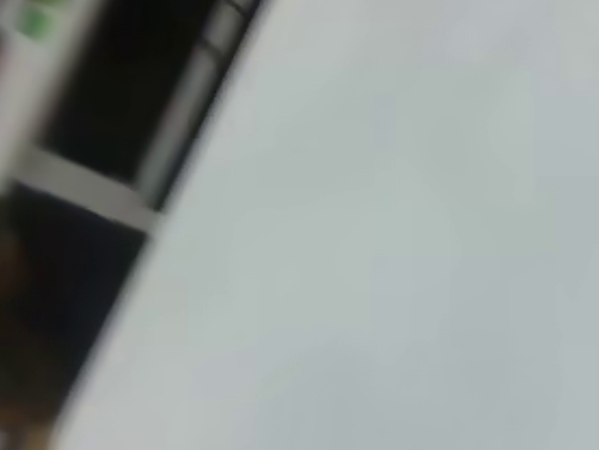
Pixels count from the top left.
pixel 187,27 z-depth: 181.4 cm
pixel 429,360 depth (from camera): 54.0 cm
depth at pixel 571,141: 51.6 cm
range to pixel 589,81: 52.2 cm
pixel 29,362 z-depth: 208.3 cm
